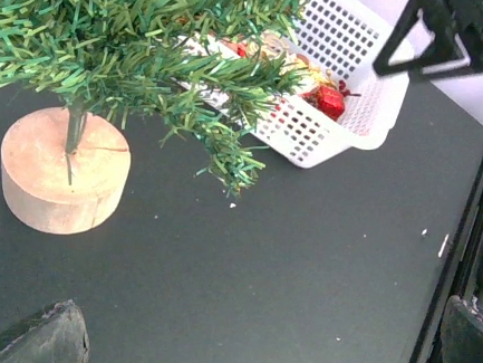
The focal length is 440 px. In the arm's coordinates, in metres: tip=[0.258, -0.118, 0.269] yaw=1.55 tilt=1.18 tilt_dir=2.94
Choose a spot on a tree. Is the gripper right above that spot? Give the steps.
Tree: at (77, 1)
Spot straight below the gripper: below the image
Error right in the image ≈ -0.079 m
Error up in the image ≈ 0.158 m
Image right, in the arm's axes = (cos(yaw), sin(yaw)) = (cos(1.55), sin(1.55)) = (0.021, 1.000)
Image up, in the arm's axes = (-sin(yaw), cos(yaw)) = (-1.000, 0.021)
Move = error right × image right + error up × image up = -0.079 × (0.021, 1.000) + 0.158 × (-1.000, 0.021) = (-0.160, -0.076) m
Goal = tip + move = (0.258, -0.118) + (-0.160, -0.076) = (0.098, -0.194) m
Distance to move = √((-0.160)² + (-0.076)²) = 0.177 m
Lined up (within 0.02 m)? 0.177 ≥ 0.02, so no
